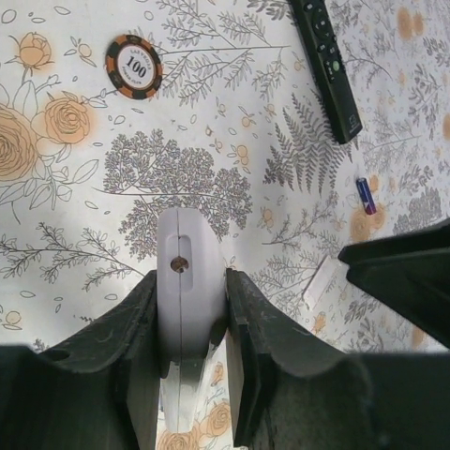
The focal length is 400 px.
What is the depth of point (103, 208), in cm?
24.9
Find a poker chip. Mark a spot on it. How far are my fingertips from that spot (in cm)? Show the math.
Where the fingertips would meet: at (200, 280), depth ≈ 14.9 cm
Poker chip: at (133, 66), depth ≈ 25.6 cm
Forward = object depth − fingertip depth = 25.6 − 14.9 = 10.7 cm
Right of the fingertips ≈ -4.4 cm
Down from the fingertips ≈ -12.3 cm
Straight-line distance = √(forward² + right² + down²) = √(10.7² + (-4.4)² + (-12.3)²) = 16.9 cm
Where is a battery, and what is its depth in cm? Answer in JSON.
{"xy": [363, 185], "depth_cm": 43.2}
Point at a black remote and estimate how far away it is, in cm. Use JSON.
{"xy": [327, 61], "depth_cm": 36.8}
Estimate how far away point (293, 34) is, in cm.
35.9
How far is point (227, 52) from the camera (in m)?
0.309
